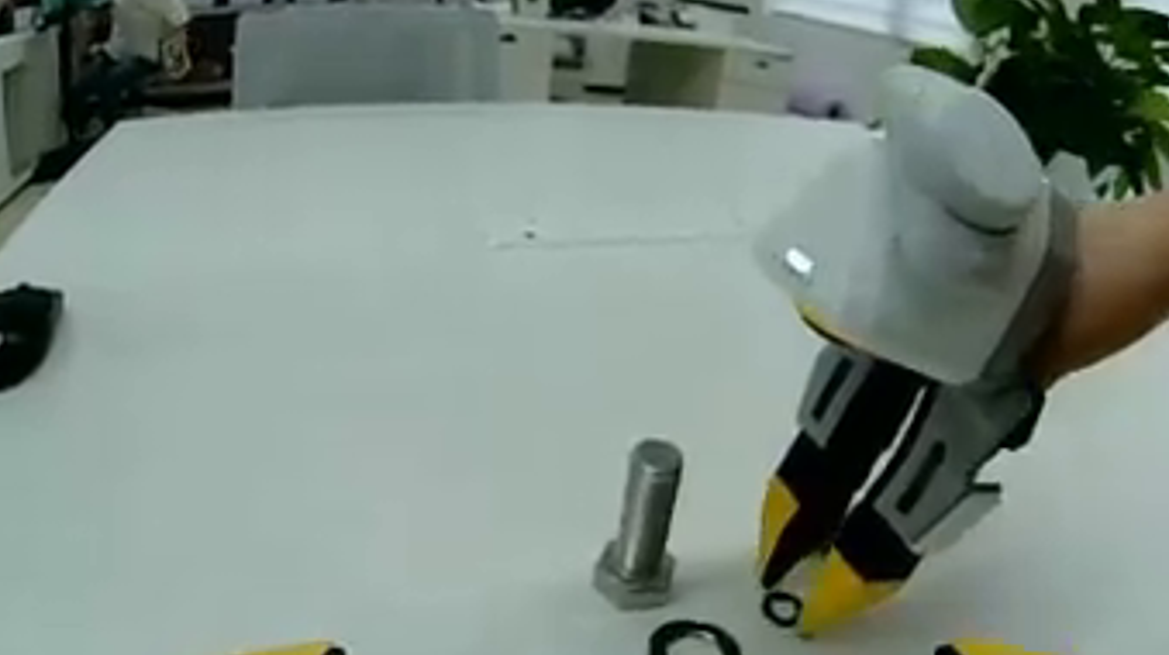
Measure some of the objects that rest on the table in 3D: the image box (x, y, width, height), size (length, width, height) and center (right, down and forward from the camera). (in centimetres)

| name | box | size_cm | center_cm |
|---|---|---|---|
| silver metal bolt | [593, 438, 90, 172] | [3.0, 1.8, 6.6] | [2.1, 7.7, 25.9] |

